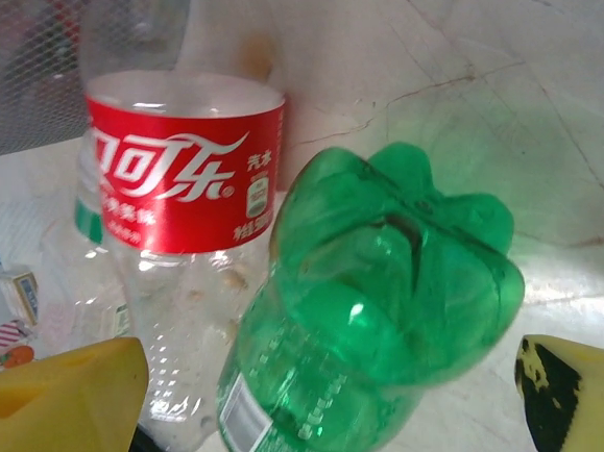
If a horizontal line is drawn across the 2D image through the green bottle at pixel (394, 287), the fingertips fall below it.
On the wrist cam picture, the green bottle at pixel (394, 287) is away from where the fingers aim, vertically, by 0.8 inches up.
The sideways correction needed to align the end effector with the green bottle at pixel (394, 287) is 0.5 inches right.
